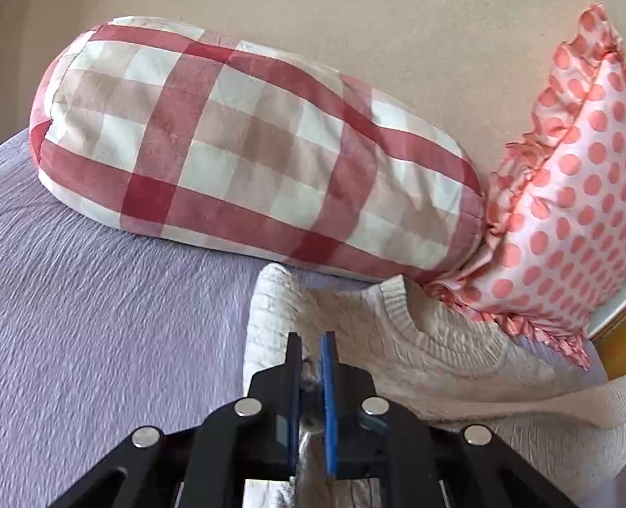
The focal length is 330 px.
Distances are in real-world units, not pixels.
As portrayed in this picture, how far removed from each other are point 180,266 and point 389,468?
0.703 ft

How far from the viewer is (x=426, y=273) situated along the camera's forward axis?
30.9cm

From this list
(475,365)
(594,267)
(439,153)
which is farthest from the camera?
(594,267)

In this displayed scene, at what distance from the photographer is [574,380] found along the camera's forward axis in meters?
0.416

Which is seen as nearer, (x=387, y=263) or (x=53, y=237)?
(x=53, y=237)

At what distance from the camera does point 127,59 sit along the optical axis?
175 mm

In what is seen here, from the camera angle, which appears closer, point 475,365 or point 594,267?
point 475,365

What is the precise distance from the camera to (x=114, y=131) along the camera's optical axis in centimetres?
17.7

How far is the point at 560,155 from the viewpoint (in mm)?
293

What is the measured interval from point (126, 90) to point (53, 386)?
7.36 inches

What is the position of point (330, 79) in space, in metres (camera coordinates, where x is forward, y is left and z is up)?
(0.261, -0.016, 0.153)

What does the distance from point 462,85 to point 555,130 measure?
124mm

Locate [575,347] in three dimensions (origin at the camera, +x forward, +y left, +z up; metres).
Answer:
(0.502, -0.540, -0.187)

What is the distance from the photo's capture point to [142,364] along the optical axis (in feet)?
0.550

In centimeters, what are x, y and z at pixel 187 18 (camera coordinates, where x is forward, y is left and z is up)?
(27.5, 13.7, 25.9)

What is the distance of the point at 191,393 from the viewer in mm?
173

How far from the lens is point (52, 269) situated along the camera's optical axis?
0.575ft

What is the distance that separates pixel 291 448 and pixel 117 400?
0.428 feet

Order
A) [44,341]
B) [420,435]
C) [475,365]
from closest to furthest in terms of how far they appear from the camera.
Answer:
[420,435] → [44,341] → [475,365]

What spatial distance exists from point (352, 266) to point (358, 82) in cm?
17.9

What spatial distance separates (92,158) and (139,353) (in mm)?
130

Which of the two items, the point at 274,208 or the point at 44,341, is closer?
the point at 44,341

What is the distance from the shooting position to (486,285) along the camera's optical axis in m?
0.350
